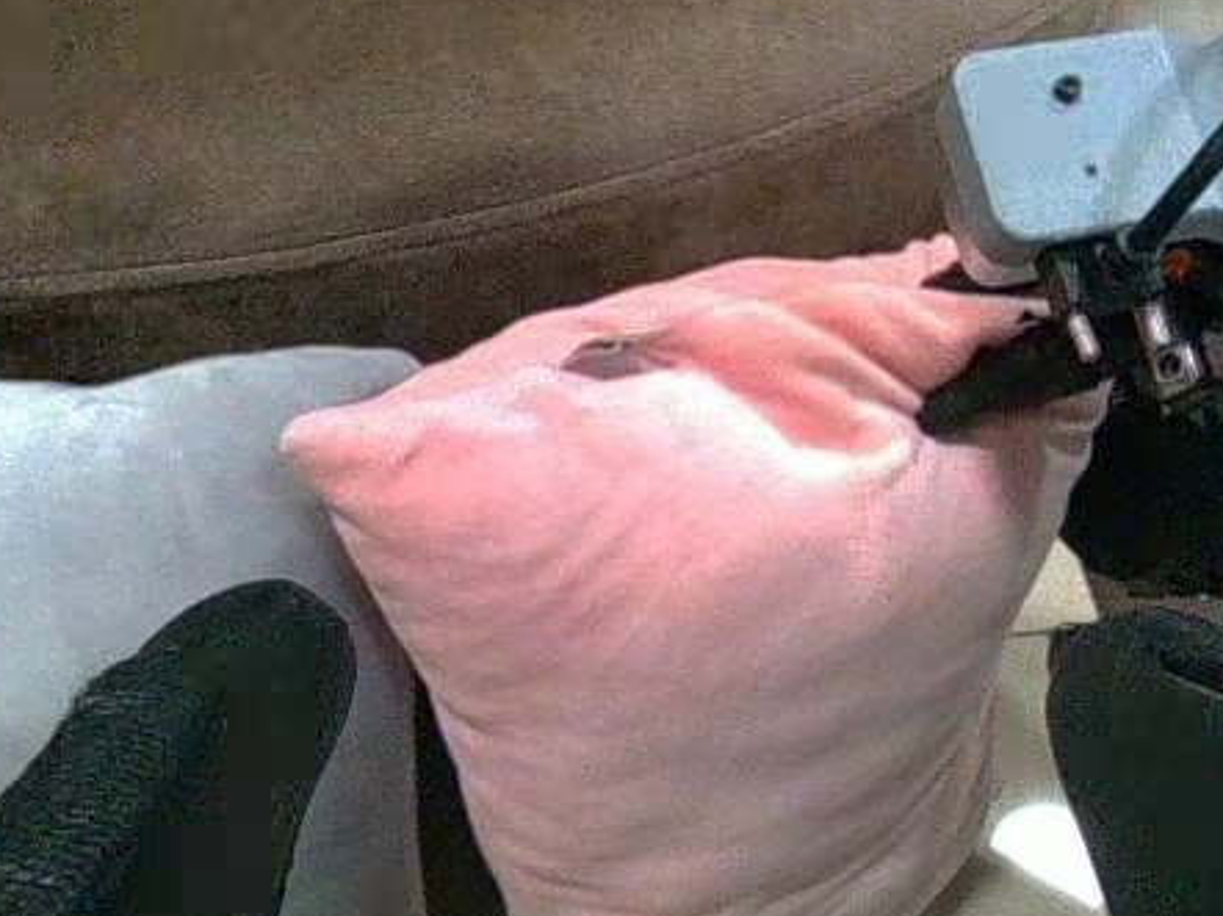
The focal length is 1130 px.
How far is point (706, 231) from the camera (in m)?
0.388
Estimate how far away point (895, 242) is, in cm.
43.5
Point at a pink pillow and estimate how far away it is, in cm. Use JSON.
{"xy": [701, 601], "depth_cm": 31.9}
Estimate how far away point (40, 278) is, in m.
0.347
